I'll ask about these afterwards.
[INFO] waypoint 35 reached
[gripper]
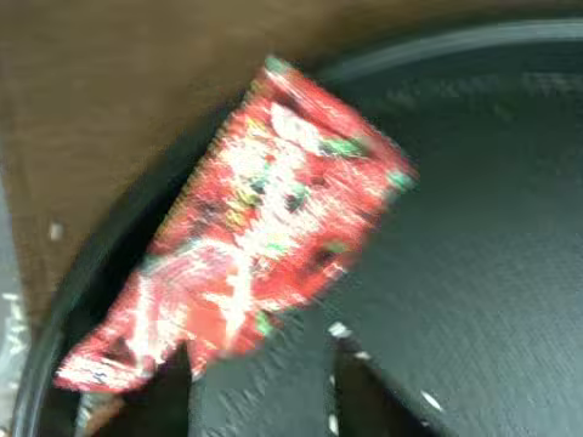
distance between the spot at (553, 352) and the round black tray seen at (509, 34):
10.9 cm
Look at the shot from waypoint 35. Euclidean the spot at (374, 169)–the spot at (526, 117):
5.9 cm
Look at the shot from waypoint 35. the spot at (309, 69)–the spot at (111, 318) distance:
11.5 cm
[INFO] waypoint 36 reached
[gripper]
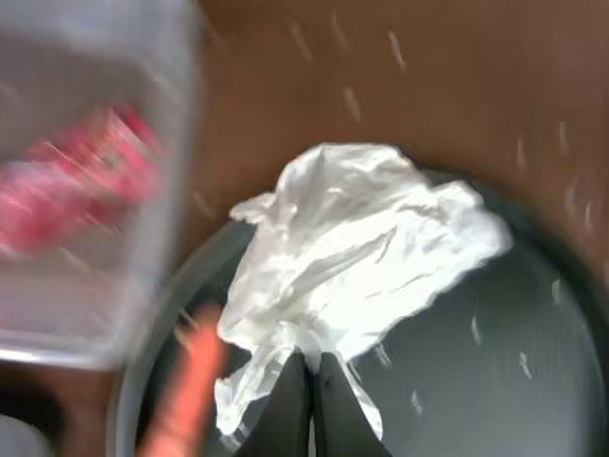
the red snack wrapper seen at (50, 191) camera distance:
27.0 cm
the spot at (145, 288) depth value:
28.2 cm
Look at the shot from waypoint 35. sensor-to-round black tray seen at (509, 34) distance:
12.4 cm
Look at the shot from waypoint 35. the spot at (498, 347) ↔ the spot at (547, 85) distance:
9.3 cm
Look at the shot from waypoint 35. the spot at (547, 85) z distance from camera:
13.7 cm
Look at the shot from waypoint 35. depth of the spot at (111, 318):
14.4 cm
